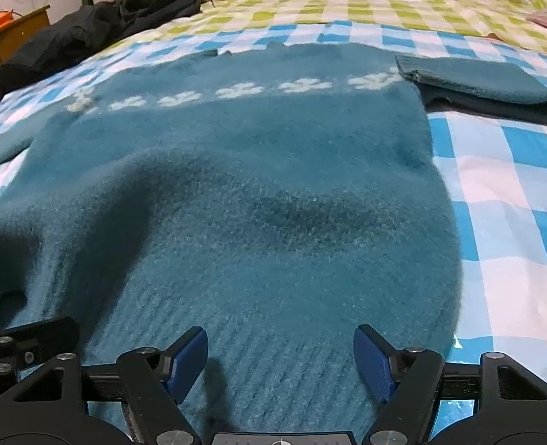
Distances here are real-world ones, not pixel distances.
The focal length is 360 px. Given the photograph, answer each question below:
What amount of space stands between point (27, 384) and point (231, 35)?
2.318 feet

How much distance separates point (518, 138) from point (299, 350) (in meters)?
0.28

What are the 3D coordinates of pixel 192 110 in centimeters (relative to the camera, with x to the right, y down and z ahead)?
(-8.1, -11.3, 34.9)

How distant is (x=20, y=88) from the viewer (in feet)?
2.67

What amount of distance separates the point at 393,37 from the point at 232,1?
74.8 cm

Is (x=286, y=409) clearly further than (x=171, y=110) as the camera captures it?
No

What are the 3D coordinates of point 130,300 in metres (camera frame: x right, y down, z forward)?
(-0.083, 0.044, 0.197)

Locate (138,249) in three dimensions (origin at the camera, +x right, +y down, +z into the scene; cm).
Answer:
(-8.2, 1.6, 21.2)

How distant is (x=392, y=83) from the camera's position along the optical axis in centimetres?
33.7

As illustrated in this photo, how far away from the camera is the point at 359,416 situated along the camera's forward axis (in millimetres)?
135

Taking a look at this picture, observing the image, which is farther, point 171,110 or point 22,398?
point 171,110

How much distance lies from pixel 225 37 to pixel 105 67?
0.26 metres

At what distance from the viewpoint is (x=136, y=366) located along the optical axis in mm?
82

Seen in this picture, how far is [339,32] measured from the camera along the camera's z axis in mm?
582

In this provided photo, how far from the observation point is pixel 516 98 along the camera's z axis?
0.946ft

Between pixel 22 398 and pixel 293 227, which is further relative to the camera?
pixel 293 227

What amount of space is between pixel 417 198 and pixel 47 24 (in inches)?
69.65

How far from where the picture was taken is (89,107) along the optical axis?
1.350ft

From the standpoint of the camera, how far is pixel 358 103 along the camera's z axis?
31.9cm

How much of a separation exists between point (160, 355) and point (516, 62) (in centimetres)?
66.2

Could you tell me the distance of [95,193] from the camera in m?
0.19

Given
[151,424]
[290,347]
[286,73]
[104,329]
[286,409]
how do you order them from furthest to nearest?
[286,73] > [104,329] > [290,347] > [286,409] > [151,424]

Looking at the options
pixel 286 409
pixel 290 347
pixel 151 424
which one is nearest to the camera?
pixel 151 424
